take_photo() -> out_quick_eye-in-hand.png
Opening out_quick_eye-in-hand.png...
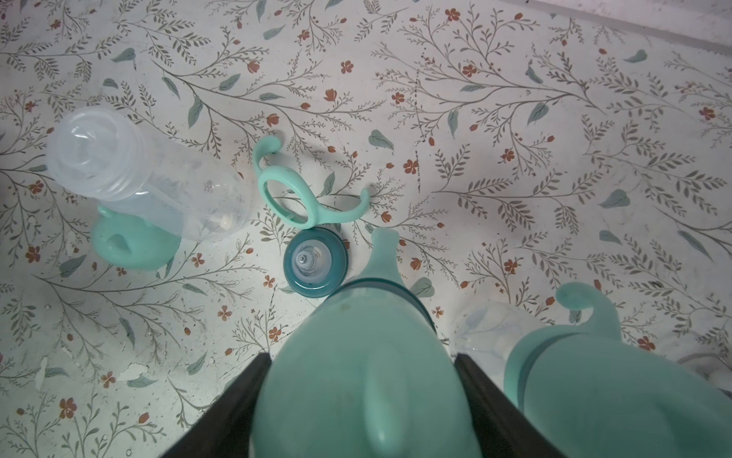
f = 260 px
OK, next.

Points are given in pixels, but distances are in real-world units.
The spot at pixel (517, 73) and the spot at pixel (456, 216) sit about 18.1 cm from each other.
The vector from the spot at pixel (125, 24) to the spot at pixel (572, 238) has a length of 60.5 cm.
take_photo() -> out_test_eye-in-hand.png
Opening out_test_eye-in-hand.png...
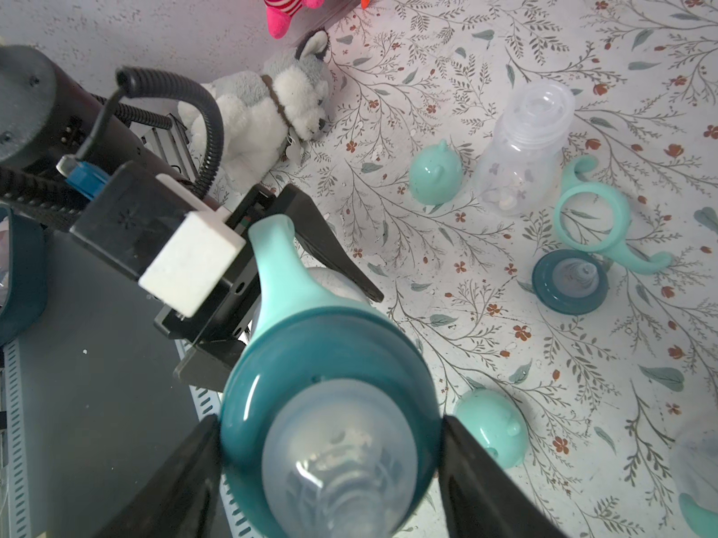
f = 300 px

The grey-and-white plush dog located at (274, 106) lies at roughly 42.1 cm from the camera.
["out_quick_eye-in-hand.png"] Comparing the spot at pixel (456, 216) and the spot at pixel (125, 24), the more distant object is the spot at pixel (125, 24).
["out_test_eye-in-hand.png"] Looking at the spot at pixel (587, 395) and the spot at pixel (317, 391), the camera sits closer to the spot at pixel (317, 391).
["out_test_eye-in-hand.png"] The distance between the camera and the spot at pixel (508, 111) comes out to 28.2 cm.
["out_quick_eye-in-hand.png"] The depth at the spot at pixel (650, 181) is 27.3 cm.
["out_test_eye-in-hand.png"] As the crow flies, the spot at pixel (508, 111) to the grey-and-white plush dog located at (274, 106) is 30.3 cm.
